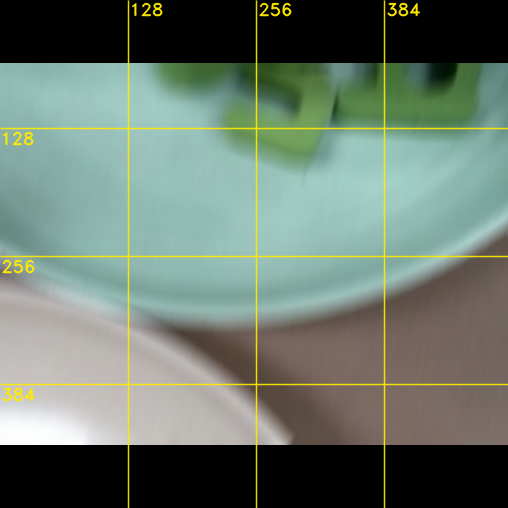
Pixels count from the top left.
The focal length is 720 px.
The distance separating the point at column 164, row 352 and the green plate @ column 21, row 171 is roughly 6cm.
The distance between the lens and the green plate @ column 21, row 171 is 18cm.
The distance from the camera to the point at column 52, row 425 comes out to 18cm.
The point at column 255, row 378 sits 18cm from the camera.
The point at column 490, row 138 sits 18cm from the camera.
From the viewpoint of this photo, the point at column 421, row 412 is 18cm away.
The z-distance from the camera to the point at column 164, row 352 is 16cm.
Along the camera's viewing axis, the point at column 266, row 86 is 18cm out.
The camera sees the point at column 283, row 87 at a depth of 18cm.
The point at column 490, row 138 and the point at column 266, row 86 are 5cm apart.
